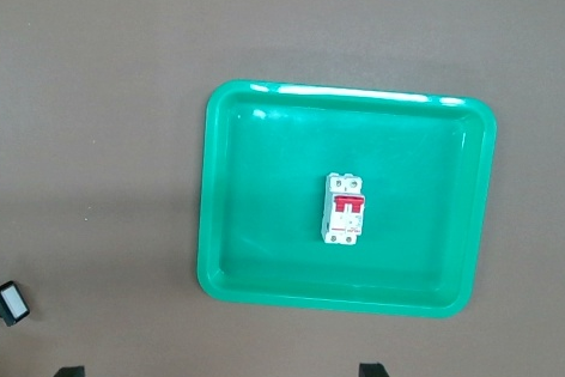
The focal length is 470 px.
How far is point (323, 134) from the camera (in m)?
0.556
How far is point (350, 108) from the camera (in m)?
0.545
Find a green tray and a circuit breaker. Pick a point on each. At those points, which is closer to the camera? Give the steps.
Green tray: at (220, 202), depth ≈ 56.4 cm
Circuit breaker: at (344, 208), depth ≈ 50.0 cm
Comparison: 50.0 < 56.4
Answer: circuit breaker
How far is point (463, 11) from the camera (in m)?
0.530
